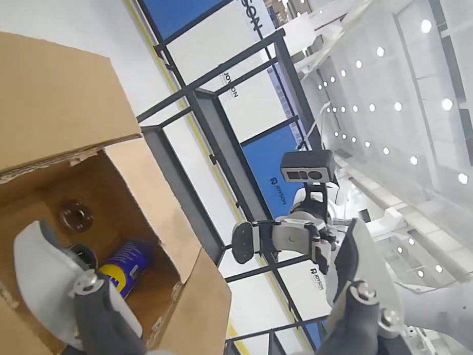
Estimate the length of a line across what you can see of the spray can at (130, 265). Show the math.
Actual span: about 5.9 cm
Opposite edges: (116, 250), (140, 275)
Span in pixels = sqrt((140 - 116)^2 + (275 - 250)^2) = 35 px
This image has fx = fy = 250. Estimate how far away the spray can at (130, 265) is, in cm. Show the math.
Depth = focal length * actual span / span in pixels = 250 * 5.9 / 35 = 42.1 cm
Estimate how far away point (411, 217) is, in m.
5.10
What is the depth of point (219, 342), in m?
0.39
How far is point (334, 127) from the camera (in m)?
6.00
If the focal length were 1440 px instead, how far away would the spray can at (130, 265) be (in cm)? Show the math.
Depth = focal length * actual span / span in pixels = 1440 * 5.9 / 35 = 242.7 cm
